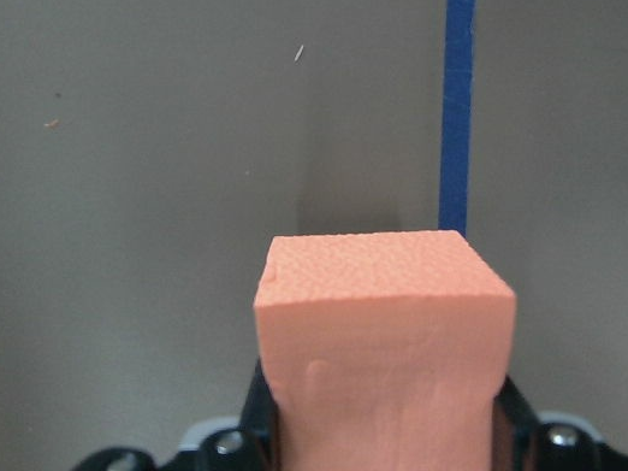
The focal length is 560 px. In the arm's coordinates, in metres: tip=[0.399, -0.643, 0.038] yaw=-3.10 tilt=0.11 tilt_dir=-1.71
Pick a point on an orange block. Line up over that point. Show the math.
Orange block: pixel (386, 329)
Where the gripper would land: (376, 385)
Gap right in the image ≈ 0.000 m
Gap up in the image ≈ 0.023 m
Image right, in the arm's axes = (cos(yaw), sin(yaw)) = (cos(-3.10), sin(-3.10)) = (-0.999, -0.042)
Image up, in the arm's axes = (-sin(yaw), cos(yaw)) = (0.042, -0.999)
Move = gap right × image right + gap up × image up = 0.000 × (-0.999, -0.042) + 0.023 × (0.042, -0.999) = (0.001, -0.023) m
New position = tip + move = (0.399, -0.643) + (0.001, -0.023) = (0.400, -0.666) m
Distance to move = √(0.001² + (-0.023)²) = 0.023 m
Lined up before moving (within 0.02 m)? 0.023 ≥ 0.02, so no
